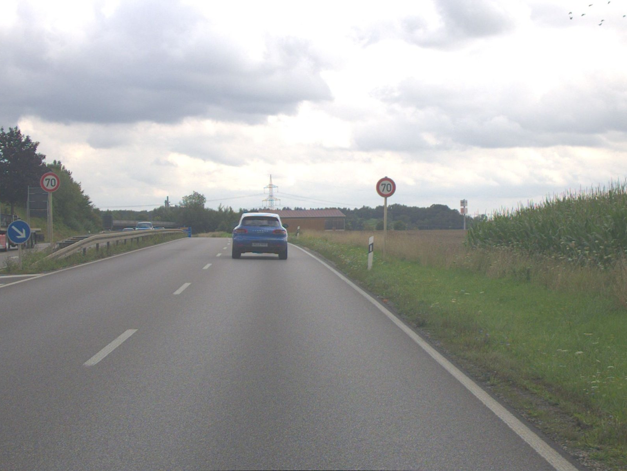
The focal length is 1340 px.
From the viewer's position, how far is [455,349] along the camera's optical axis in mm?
15962

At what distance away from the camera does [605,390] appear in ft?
38.1

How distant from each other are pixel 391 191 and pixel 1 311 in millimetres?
22149

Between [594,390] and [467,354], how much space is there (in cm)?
358

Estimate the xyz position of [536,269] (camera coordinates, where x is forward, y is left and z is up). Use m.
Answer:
(29.97, -4.96, -0.75)

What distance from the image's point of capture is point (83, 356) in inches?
559

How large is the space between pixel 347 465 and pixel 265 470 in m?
0.54

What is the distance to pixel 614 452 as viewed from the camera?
9.04m

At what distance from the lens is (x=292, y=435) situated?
370 inches

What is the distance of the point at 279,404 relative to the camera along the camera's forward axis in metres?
10.9

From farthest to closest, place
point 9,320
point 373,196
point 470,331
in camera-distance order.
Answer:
point 373,196 > point 9,320 > point 470,331

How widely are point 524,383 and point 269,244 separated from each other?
106 ft

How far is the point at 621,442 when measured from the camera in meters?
9.40

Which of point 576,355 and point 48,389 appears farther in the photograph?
point 576,355

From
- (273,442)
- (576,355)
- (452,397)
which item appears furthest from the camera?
(576,355)

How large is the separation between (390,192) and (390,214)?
1011 mm

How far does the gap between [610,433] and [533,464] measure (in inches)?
62.6

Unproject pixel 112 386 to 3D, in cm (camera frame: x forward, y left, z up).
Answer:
(1185, 178, -132)

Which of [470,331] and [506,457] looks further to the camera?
[470,331]

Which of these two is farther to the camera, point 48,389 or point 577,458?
point 48,389

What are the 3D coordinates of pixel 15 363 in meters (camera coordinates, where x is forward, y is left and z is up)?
(13.65, 3.04, -1.30)

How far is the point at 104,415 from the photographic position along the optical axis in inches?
405

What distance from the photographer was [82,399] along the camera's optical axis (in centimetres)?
1104
